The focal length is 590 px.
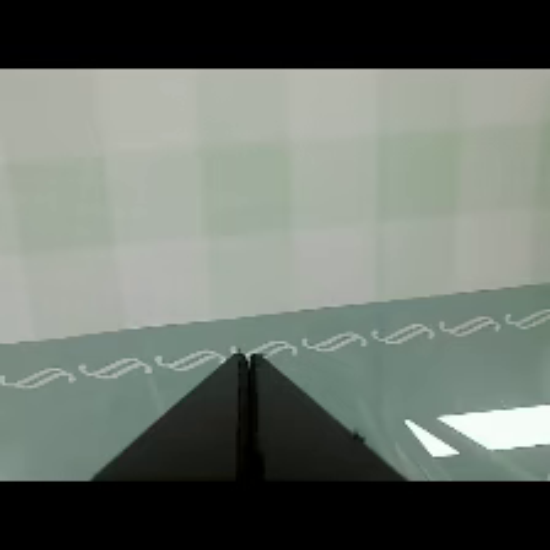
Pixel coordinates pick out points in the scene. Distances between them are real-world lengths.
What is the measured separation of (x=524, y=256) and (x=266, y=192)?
0.135m

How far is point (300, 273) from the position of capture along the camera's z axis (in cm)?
27.9

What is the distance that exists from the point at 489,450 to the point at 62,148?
0.883 feet

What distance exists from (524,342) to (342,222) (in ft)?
0.398

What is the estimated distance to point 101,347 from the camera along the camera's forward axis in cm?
27.5

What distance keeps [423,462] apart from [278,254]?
14.5 cm

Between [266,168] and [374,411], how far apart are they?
13.8 centimetres

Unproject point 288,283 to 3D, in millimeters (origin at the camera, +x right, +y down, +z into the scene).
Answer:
(15, 0, 280)

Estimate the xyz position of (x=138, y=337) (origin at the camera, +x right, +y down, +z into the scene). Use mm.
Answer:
(-55, 25, 276)

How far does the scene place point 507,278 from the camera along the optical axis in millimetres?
297

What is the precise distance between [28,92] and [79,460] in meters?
0.172

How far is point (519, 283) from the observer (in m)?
0.298

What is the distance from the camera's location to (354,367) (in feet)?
0.978

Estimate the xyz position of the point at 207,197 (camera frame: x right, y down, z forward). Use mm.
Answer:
(-22, -39, 263)

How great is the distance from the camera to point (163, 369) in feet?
0.927

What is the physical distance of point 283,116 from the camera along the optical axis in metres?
0.258

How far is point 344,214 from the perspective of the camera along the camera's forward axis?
274mm

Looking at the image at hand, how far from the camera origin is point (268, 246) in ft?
0.896
